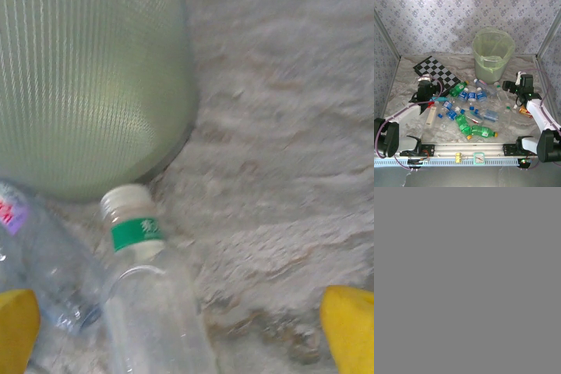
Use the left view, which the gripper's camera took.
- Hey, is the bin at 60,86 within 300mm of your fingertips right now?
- Yes
